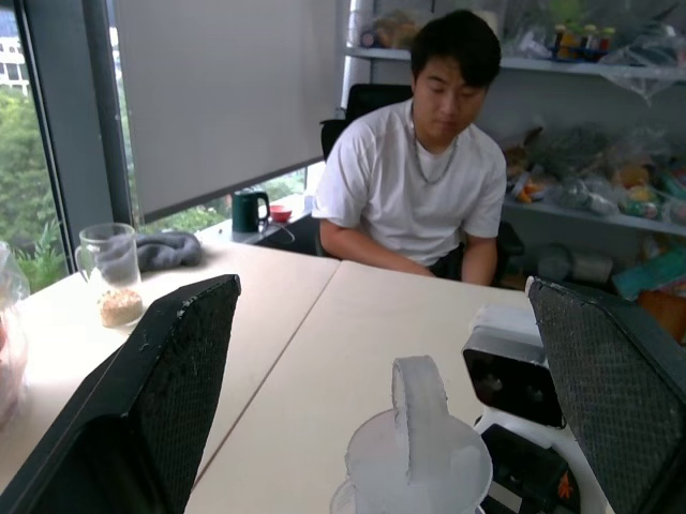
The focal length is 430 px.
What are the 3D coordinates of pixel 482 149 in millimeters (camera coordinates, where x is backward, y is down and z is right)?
(-954, -250, 316)

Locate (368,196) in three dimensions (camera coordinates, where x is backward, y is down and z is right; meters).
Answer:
(-0.971, -0.144, 0.057)

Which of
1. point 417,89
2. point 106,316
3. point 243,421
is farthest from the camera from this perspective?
point 417,89

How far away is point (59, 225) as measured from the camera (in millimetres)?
1029

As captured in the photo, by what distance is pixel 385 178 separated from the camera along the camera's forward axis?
3.115 ft

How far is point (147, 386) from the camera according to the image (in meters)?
0.061

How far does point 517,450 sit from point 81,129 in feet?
3.553

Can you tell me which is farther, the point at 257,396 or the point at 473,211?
the point at 473,211

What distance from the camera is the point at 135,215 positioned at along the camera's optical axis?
40.16 inches

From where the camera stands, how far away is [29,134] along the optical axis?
96.7 centimetres

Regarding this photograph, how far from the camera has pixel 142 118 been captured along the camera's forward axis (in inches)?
39.08

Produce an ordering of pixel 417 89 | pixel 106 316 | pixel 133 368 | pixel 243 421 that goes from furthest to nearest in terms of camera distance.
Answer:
pixel 417 89, pixel 106 316, pixel 243 421, pixel 133 368

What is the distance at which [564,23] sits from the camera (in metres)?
1.418

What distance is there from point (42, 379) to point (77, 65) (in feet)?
2.484

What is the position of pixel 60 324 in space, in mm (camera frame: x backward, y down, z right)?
(-527, 83, -356)

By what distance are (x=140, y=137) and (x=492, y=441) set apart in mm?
1046

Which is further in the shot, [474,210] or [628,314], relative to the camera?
[474,210]

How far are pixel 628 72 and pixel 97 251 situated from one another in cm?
148.3

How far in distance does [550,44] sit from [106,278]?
150.2cm

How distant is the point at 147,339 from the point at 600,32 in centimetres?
168.6

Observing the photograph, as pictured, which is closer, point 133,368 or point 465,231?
point 133,368

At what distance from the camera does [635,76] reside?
1261 millimetres

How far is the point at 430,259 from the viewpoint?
105.0 centimetres
